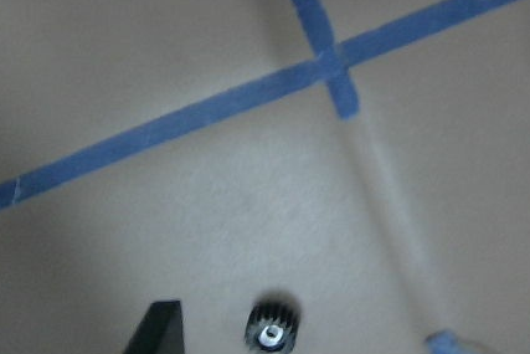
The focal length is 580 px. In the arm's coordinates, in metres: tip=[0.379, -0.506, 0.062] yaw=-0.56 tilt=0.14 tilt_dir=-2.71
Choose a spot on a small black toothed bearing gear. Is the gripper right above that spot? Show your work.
Small black toothed bearing gear: at (272, 328)
Where the gripper would land: (355, 209)
Gap right in the image: about -0.035 m
Gap up in the image: about -0.054 m
Image right, in the arm's axes = (cos(yaw), sin(yaw)) = (cos(-0.56), sin(-0.56)) = (0.847, -0.531)
Image up, in the arm's axes = (-sin(yaw), cos(yaw)) = (0.531, 0.847)
Move = gap right * image right + gap up * image up = -0.035 * (0.847, -0.531) + (-0.054) * (0.531, 0.847) = (-0.058, -0.027) m
Target = tip + move = (0.379, -0.506) + (-0.058, -0.027) = (0.321, -0.533) m
Length of the move = sqrt((-0.058)^2 + (-0.027)^2) = 0.064 m
Lined up (within 0.02 m)? 0.064 >= 0.02, so no
